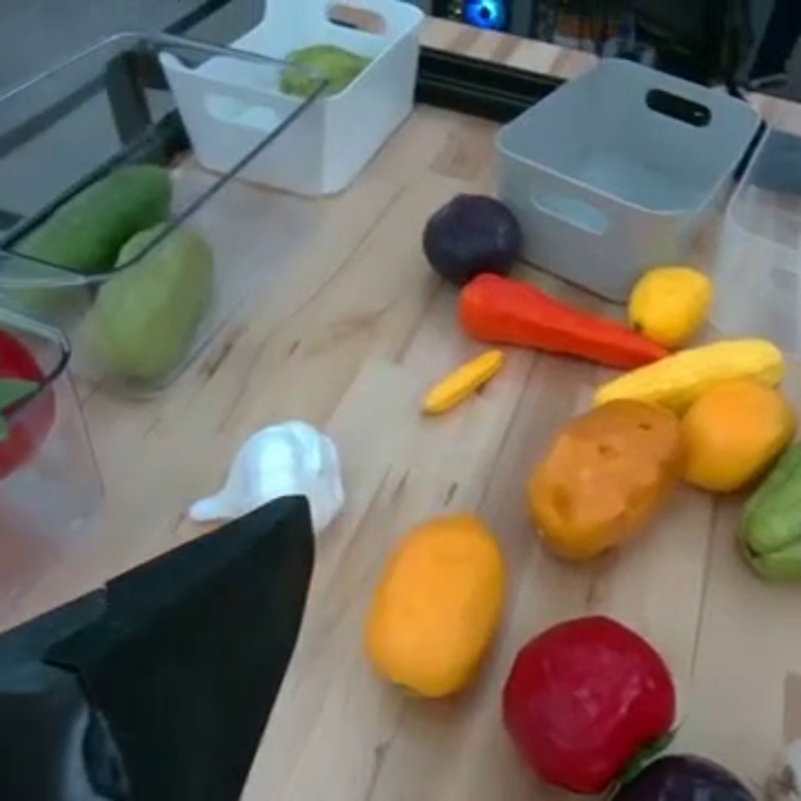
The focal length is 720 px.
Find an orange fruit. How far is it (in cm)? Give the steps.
Position in the image: (437, 601)
Endpoints: (405, 689), (471, 516)
Size in pixels = √((471 - 405)² + (689 - 516)²) = 185 px
Real size ≈ 7.7 cm
Depth = focal length × real size / size in pixels = 720 × 7.7 / 185 = 30.0 cm
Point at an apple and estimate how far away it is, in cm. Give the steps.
Position in the image: (588, 701)
Endpoints: (523, 760), (650, 646)
Size in pixels = √((650 - 523)² + (760 - 646)²) = 171 px
Real size ≈ 6.4 cm
Depth = focal length × real size / size in pixels = 720 × 6.4 / 171 = 26.9 cm
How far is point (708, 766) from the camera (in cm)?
25.9
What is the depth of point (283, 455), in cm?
33.1
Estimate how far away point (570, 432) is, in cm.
35.7
